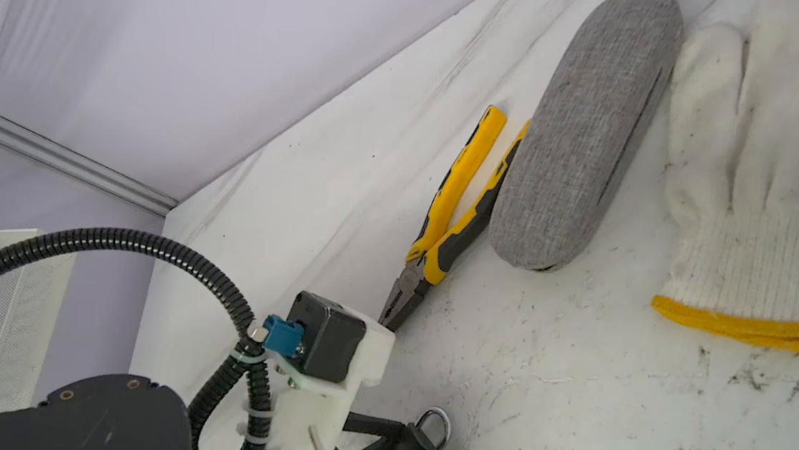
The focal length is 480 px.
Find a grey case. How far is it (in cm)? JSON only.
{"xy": [611, 76], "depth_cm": 26.2}
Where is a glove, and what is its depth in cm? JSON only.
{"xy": [797, 129], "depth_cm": 20.9}
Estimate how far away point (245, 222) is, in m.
0.615
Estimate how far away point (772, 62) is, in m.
0.230
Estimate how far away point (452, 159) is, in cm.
38.3
